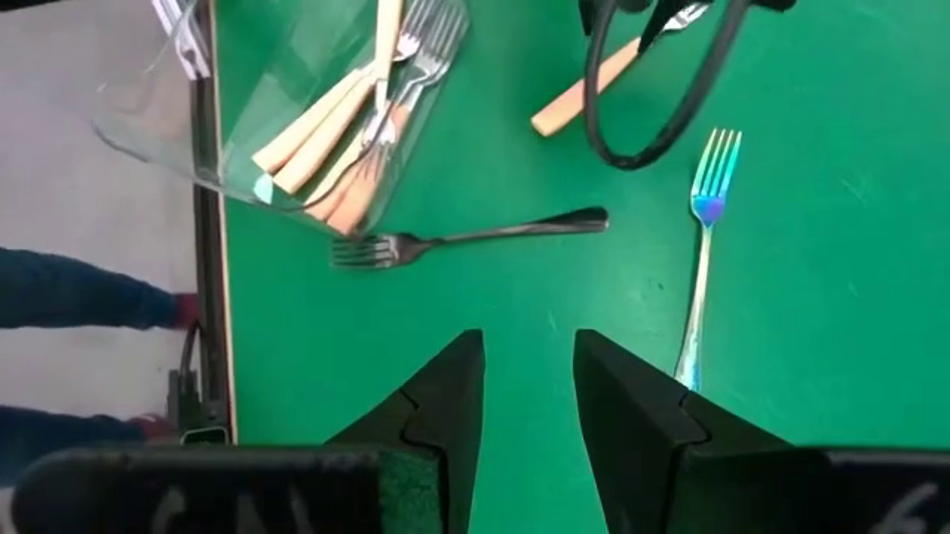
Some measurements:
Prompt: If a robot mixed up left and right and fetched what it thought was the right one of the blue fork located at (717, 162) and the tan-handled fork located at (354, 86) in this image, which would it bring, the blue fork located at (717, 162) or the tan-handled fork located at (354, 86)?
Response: the tan-handled fork

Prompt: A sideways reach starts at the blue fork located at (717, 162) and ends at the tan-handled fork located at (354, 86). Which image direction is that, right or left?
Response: left

